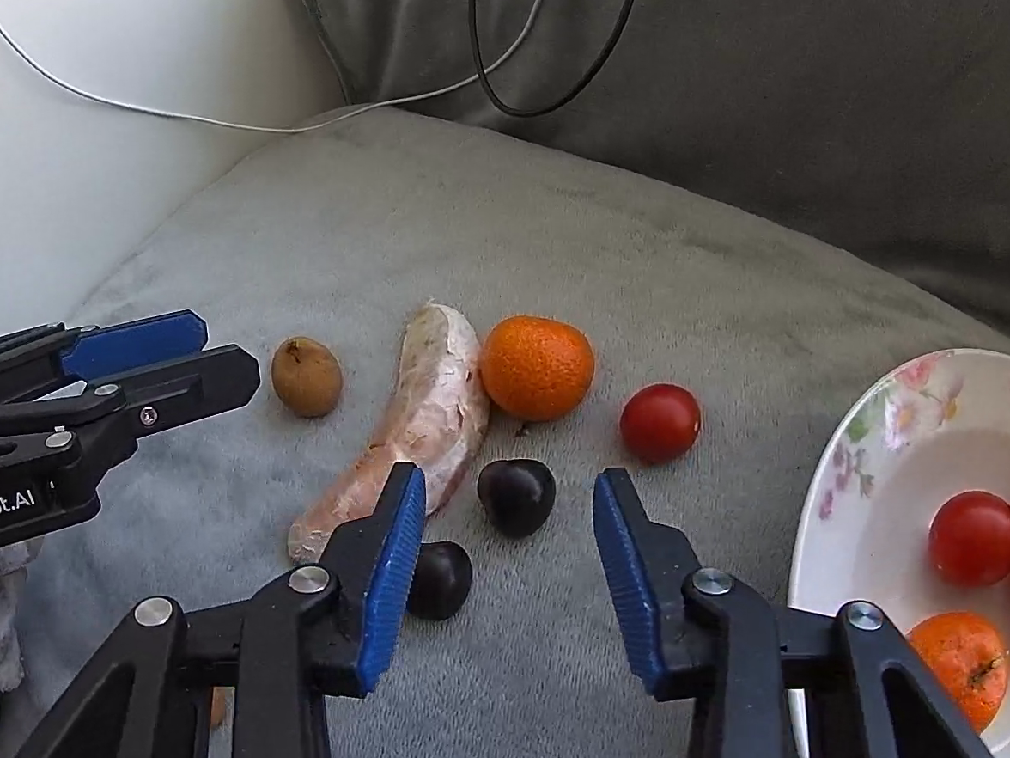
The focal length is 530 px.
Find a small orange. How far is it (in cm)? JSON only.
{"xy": [535, 363], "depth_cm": 16.2}
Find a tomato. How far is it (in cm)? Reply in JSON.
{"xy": [660, 421], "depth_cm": 15.4}
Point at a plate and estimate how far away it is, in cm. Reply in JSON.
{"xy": [955, 421], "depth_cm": 13.0}
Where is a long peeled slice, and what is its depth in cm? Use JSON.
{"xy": [435, 418], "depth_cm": 16.0}
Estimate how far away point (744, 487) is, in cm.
15.2
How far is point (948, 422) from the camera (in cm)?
13.1
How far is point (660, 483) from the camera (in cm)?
15.8
